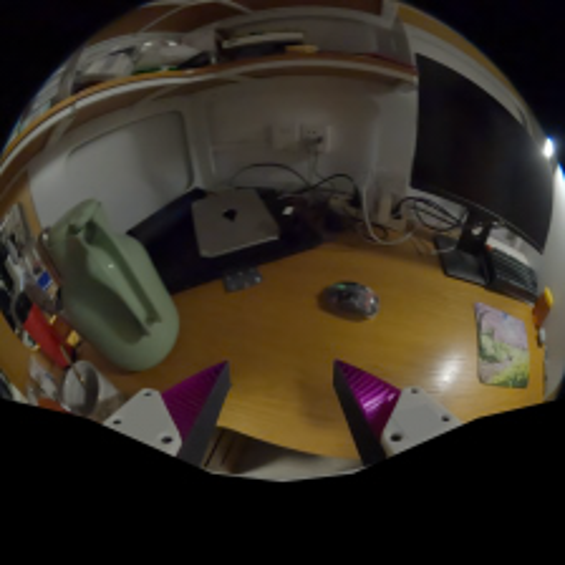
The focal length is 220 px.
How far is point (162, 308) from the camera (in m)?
0.281
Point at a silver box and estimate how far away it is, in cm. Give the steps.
Location: (238, 220)
Opposite edges: (195, 229), (269, 211)
Size in pixels = √((269 − 195)² + (229 − 211)²) = 76 px
Actual size ≈ 18.8 cm
Distance = focal length × actual size ÷ size in pixels = 220 × 18.8 ÷ 76 = 54.4 cm
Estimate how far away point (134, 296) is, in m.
0.189
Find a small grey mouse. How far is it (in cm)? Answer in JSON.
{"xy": [349, 298], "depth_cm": 36.9}
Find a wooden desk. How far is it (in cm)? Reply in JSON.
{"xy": [278, 341], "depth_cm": 34.9}
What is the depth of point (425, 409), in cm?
7.3
